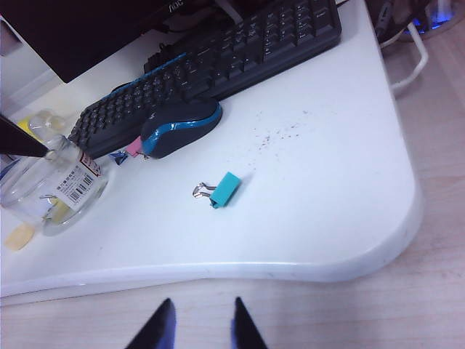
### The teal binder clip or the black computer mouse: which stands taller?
The one that's taller is the black computer mouse.

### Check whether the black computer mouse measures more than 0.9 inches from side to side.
Yes

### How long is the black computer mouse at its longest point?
Tip to tip, the black computer mouse measures about 3.6 inches.

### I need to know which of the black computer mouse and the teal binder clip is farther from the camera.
Checking the black computer mouse against the teal binder clip, the farther from the camera turns out to be the black computer mouse.

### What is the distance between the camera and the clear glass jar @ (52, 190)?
The range from the camera to the clear glass jar @ (52, 190) is 13.2 inches.

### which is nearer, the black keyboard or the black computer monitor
In the depth comparison of the black keyboard and the black computer monitor, the closer one is the black keyboard.

